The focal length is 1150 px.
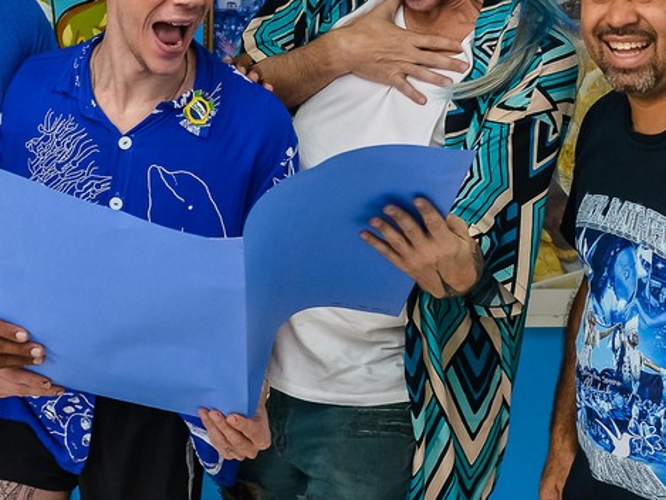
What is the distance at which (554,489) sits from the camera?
2147mm

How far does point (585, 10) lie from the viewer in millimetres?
1871

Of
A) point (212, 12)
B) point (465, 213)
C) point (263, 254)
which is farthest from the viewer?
point (212, 12)

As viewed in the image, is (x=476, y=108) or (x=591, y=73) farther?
(x=591, y=73)

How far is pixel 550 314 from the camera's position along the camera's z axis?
3.03 meters

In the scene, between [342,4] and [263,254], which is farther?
[342,4]

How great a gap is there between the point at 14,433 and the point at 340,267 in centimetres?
64

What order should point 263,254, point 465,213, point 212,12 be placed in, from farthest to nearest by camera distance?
point 212,12 → point 465,213 → point 263,254

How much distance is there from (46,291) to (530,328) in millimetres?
1699

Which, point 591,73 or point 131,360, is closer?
point 131,360

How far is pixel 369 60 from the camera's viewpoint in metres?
2.08

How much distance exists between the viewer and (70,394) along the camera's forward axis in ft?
6.25

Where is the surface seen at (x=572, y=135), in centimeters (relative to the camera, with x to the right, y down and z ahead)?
(63, -30, 305)

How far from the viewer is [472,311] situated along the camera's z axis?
2135mm

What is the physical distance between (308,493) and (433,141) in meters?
0.68

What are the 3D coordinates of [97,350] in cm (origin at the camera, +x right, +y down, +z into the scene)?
(-35, 15, 169)

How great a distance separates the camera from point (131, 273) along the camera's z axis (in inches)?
61.9

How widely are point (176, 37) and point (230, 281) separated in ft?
1.67

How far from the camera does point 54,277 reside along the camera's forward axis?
1.61 metres

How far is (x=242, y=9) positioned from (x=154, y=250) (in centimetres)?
147

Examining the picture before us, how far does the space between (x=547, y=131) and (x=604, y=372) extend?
0.43 m

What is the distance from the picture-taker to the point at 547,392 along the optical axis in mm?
3101

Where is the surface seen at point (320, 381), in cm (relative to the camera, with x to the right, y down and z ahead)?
(-2, 24, 212)
